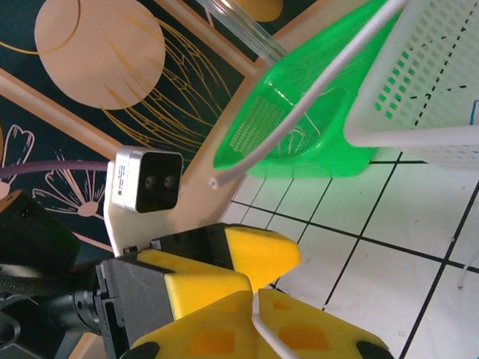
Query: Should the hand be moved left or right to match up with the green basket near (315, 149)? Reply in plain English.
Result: To line up with the green basket near (315, 149), the gripper must shift right.
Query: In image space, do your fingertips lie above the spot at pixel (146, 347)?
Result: Yes.
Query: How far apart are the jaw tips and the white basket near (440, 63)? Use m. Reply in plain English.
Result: The gap from the gripper tips to the white basket near (440, 63) is around 0.335 meters.
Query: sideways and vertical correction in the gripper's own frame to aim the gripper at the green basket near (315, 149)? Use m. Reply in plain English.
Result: In the gripper's own frame, pointing the fingers straight at the green basket near (315, 149) calls for a shift of 0.070 meters right and 0.042 meters down.
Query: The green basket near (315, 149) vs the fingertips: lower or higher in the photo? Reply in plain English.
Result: The green basket near (315, 149) is higher in the photo.
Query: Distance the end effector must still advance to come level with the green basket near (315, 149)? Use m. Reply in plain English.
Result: To be level with the green basket near (315, 149), the gripper must still advance 0.262 meters.
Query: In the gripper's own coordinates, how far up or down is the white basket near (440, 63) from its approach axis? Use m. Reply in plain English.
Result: The gripper's vertical error to the white basket near (440, 63), expressed in its own frame, is 0.047 meters up.
